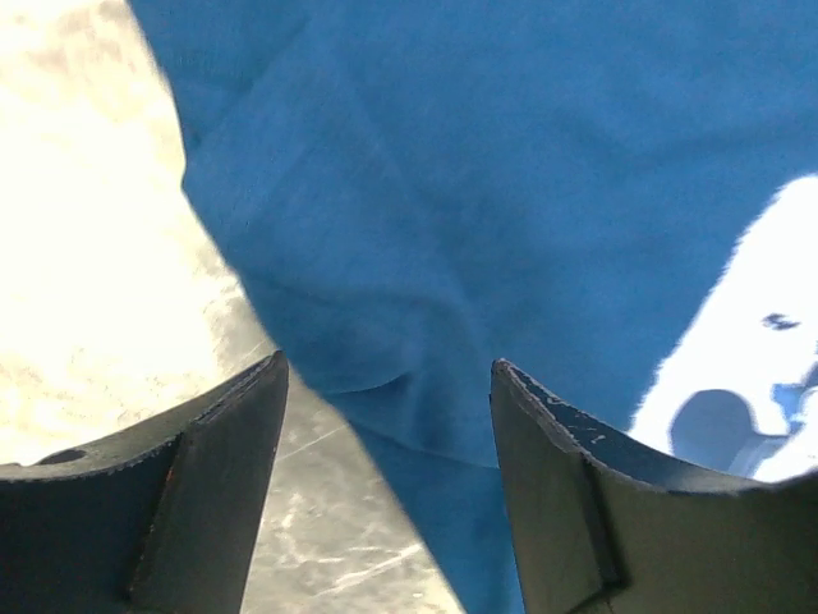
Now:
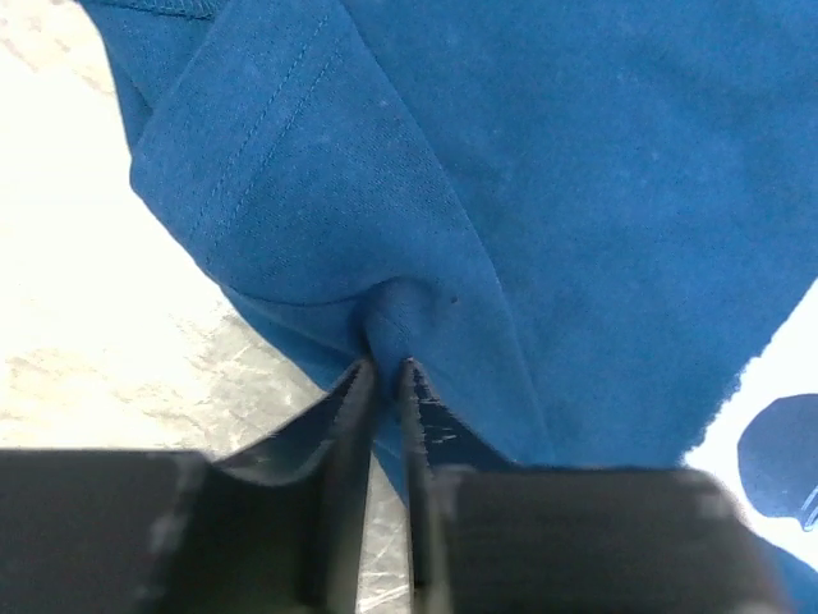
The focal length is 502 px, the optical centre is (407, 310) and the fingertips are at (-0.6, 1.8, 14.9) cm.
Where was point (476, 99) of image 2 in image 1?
[443, 151]
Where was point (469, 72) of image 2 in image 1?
[437, 131]
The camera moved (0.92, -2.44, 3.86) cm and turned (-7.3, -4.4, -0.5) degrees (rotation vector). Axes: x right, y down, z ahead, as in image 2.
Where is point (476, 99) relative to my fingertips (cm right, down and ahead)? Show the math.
In image 1: (443, 151)
Lens distortion: small
Without the rotation = (443, 151) rotated by (7.3, 4.4, 0.5) degrees = (487, 76)
Shift in y = 76 − 99 = -23 px
Pixels from centre = 76 − 310 = -234 px
Depth = (focal length × move down − pixels from centre × move ahead) ÷ shift = (502 × (-2.44) − (-234) × 3.86) ÷ (-23) = (-1224.88 − (-903.24)) ÷ (-23) = -321.64 ÷ (-23) = 14.0 cm
Right of the camera = (x − centre x) × depth ÷ focal length = (476 − 407) × 14.0 ÷ 502 = 1.9 cm
Down from the camera = (y − centre y) × depth ÷ focal length = (99 − 310) × 14.0 ÷ 502 = -5.9 cm
From the fingertips = (right, down, depth) − fingertips = (1.9, -5.9, 14.0) − (-0.6, 1.8, 14.9) = (2.5, -7.7, -0.9) cm
If I closed now, would that point be between the fingertips? no
